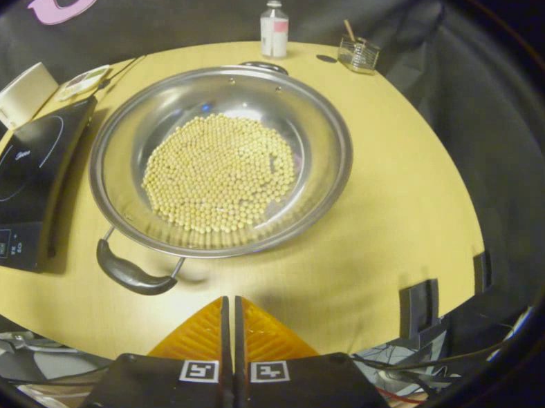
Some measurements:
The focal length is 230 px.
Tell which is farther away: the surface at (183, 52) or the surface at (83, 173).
The surface at (183, 52) is the farther one.
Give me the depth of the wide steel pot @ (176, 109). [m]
About 0.262 m from the camera.
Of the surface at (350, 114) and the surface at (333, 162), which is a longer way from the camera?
Probably the surface at (350, 114).
